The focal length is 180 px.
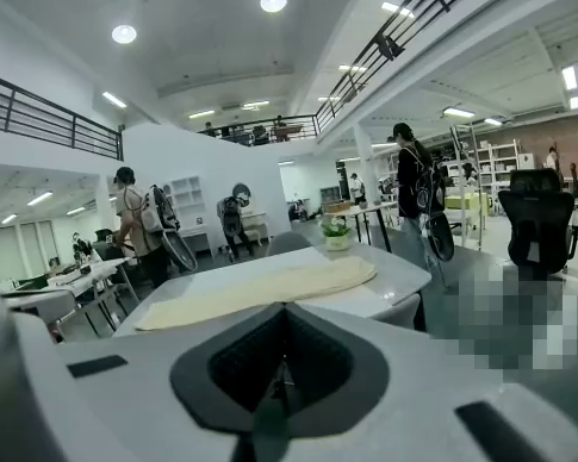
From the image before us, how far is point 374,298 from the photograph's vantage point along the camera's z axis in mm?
530

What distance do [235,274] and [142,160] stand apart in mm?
4777

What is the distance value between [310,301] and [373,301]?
202 millimetres

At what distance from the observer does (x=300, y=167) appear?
620.9cm

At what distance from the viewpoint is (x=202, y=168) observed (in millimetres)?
3904

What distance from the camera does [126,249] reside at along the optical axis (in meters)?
2.710

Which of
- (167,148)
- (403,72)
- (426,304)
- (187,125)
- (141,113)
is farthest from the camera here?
(187,125)

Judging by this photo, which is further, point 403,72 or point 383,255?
point 403,72

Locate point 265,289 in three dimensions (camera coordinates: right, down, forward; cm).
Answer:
(-9.4, 23.7, 70.5)

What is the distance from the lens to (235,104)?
7126mm

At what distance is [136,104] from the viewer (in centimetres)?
403.4

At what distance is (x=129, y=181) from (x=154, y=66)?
20.633 feet

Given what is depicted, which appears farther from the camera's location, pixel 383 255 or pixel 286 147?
pixel 286 147

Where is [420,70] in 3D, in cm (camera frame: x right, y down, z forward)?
(184.4, -214.3, 159.1)

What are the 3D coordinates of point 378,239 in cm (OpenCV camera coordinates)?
(165.6, 18.5, 316.8)

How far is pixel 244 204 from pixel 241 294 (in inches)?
149.16

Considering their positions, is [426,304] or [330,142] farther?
[330,142]

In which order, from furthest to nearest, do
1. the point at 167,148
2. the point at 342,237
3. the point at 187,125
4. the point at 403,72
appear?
1. the point at 187,125
2. the point at 167,148
3. the point at 403,72
4. the point at 342,237

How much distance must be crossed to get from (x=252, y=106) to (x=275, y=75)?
2066mm

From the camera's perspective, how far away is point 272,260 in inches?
41.17

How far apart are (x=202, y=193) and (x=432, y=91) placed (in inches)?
201.89

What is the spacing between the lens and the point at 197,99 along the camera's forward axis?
19.992 ft

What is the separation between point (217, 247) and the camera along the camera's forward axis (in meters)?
4.168
